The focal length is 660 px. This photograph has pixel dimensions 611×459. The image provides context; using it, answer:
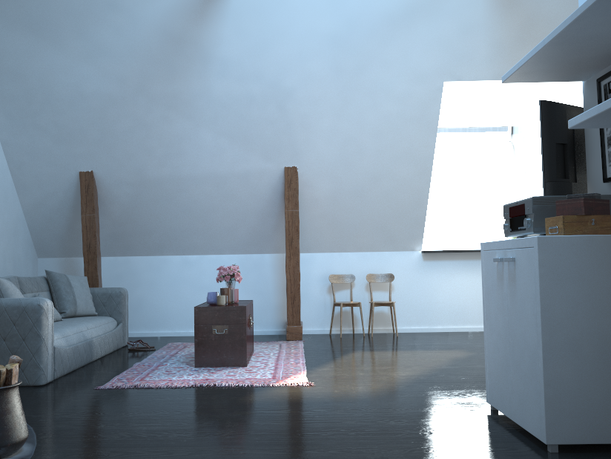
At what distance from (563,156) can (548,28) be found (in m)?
2.92

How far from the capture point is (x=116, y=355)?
241 inches

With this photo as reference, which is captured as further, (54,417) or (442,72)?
(442,72)

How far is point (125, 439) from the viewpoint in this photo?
3.12m

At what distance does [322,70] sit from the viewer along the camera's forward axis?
21.0ft

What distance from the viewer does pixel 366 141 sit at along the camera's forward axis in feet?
22.7

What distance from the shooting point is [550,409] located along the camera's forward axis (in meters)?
2.85

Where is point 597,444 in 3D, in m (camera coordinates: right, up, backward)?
(1.29, -0.95, -2.97)

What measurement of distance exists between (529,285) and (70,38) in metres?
4.94

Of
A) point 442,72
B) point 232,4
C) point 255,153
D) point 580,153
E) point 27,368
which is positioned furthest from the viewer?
point 255,153

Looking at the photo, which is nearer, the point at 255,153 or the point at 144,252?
the point at 255,153

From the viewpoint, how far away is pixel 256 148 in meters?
6.92

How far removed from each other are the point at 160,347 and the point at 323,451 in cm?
411

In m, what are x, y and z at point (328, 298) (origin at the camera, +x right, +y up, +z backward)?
(0.26, -0.81, -7.79)

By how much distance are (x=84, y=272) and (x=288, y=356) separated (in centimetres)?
269

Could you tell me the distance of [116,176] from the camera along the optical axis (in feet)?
23.2

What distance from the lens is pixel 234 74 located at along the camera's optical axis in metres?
6.40

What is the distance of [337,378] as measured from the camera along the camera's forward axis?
4732mm

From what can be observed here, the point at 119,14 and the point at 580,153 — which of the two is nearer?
the point at 580,153

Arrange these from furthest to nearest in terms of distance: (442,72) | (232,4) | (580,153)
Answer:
(442,72) → (232,4) → (580,153)

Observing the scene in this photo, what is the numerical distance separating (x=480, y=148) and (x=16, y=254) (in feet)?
32.2

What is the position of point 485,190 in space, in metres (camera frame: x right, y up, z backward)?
(6.53, 1.42, -24.20)

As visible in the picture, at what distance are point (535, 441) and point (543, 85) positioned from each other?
15.3 ft
